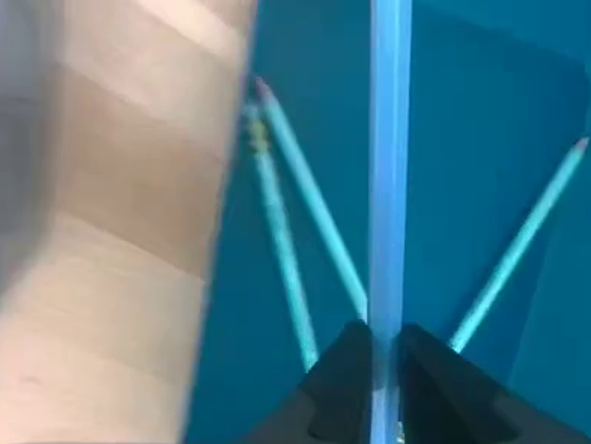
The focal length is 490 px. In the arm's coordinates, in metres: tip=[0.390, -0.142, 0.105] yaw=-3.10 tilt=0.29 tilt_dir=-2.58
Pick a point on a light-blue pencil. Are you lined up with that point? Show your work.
Light-blue pencil: pixel (275, 212)
Where the gripper would land: (299, 255)
Error right in the image ≈ -0.011 m
Error up in the image ≈ 0.020 m
Image right, in the arm's axes = (cos(yaw), sin(yaw)) = (cos(-3.10), sin(-3.10)) = (-0.999, -0.042)
Image up, in the arm's axes = (-sin(yaw), cos(yaw)) = (0.042, -0.999)
Move = error right * image right + error up * image up = -0.011 * (-0.999, -0.042) + 0.020 * (0.042, -0.999) = (0.012, -0.020) m
Target = tip + move = (0.390, -0.142) + (0.012, -0.020) = (0.402, -0.162) m
Length of the move = sqrt(0.012^2 + (-0.020)^2) = 0.023 m
Lined up (within 0.02 m)? 0.023 >= 0.02, so no
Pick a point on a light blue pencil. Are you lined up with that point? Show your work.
Light blue pencil: pixel (563, 175)
Where the gripper would land: (299, 255)
Error right in the image ≈ 0.134 m
Error up in the image ≈ 0.035 m
Image right, in the arm's axes = (cos(yaw), sin(yaw)) = (cos(-3.10), sin(-3.10)) = (-0.999, -0.042)
Image up, in the arm's axes = (-sin(yaw), cos(yaw)) = (0.042, -0.999)
Move = error right * image right + error up * image up = 0.134 * (-0.999, -0.042) + 0.035 * (0.042, -0.999) = (-0.132, -0.041) m
Target = tip + move = (0.390, -0.142) + (-0.132, -0.041) = (0.258, -0.183) m
Length of the move = sqrt((-0.132)^2 + (-0.041)^2) = 0.138 m
Lined up (within 0.02 m)? 0.138 >= 0.02, so no
